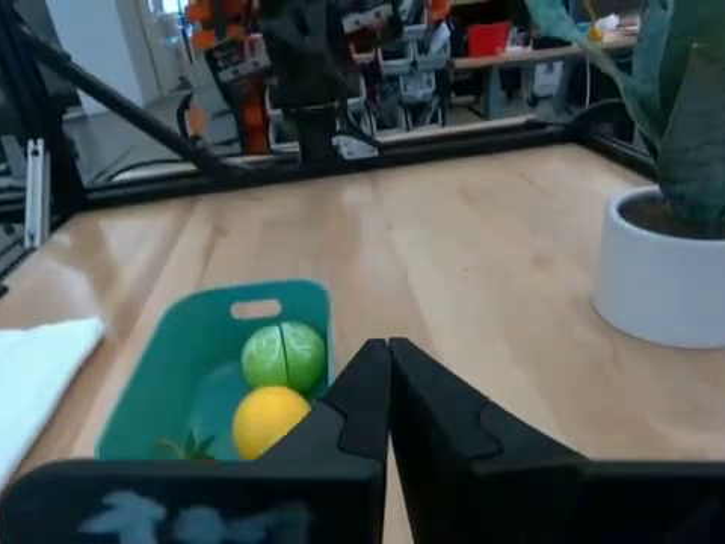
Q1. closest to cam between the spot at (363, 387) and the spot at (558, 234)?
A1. That would be the spot at (363, 387).

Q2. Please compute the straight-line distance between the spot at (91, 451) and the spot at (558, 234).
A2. Roughly 41.3 centimeters in a straight line.

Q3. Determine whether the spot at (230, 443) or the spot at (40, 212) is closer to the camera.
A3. I'd say the spot at (230, 443).

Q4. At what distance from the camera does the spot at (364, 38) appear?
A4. 47.2 centimeters from the camera.

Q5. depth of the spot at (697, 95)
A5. I'd say 20.0 centimeters.

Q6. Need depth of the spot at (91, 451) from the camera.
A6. That's 28.5 centimeters.

